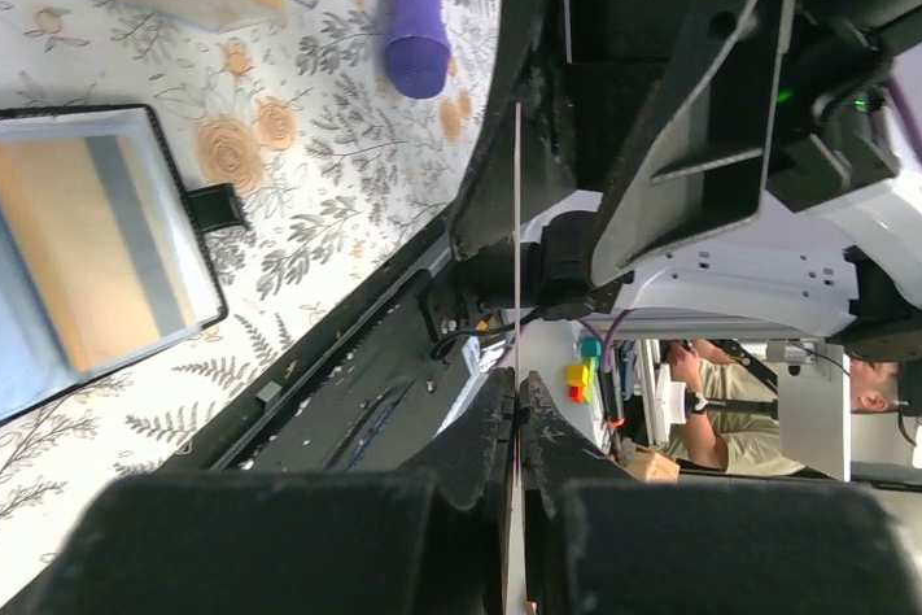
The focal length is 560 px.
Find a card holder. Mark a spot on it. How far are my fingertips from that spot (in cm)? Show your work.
Where the fingertips would meet: pixel (514, 380), depth ≈ 14.9 cm
Card holder: pixel (94, 278), depth ≈ 21.8 cm
Ahead = object depth − fingertip depth = 21.8 − 14.9 = 6.9 cm
Right of the fingertips ≈ -16.7 cm
Down from the fingertips ≈ -3.1 cm
Total distance = √(ahead² + right² + down²) = √(6.9² + (-16.7)² + (-3.1)²) = 18.3 cm
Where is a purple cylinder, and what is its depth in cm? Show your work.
Pixel: (418, 49)
Edge pixels: (387, 45), (449, 45)
Span in the image = 449 − 387 = 62 px
Physical span ≈ 4.5 cm
Distance = focal length × physical span / span in the image = 560 × 4.5 / 62 = 40.6 cm
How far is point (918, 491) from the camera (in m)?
4.87
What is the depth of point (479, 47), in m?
0.59
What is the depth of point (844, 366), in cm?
102.3
